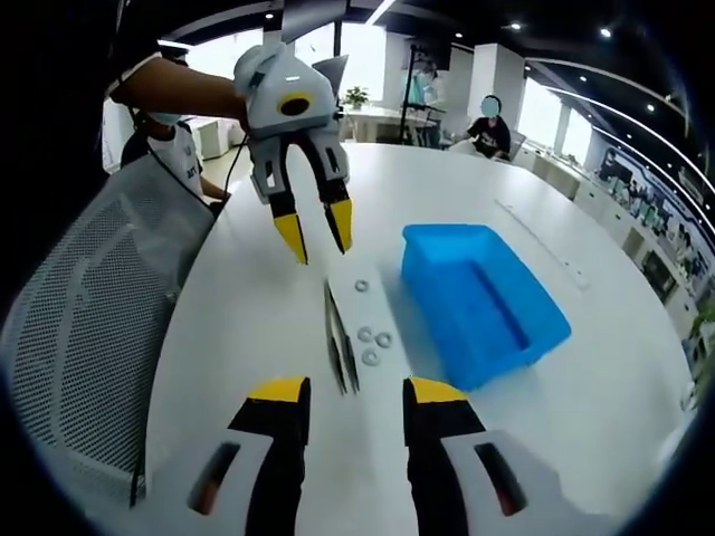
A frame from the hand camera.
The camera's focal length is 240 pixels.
Report the depth value at the tweezers near column 337, row 336.
A: 393 mm B: 198 mm
Answer: B
Relative to the camera, is the point at column 373, row 200 nearer than the point at column 457, row 337?
A: No B: Yes
Answer: A
The point at column 225, row 133 further away than the point at column 355, row 173?
A: No B: Yes
Answer: B
Please compare the point at column 415, row 160 and the point at column 390, row 218 and say which is nearer to the camera.
A: the point at column 415, row 160 B: the point at column 390, row 218
Answer: B
Please report the distance between the lens and the point at column 487, row 436.
A: 36 mm B: 88 mm C: 56 mm D: 137 mm
Answer: C
Tell me the distance between the tweezers near column 337, row 336 and the point at column 373, row 200.
A: 474 mm B: 275 mm C: 817 mm
Answer: B
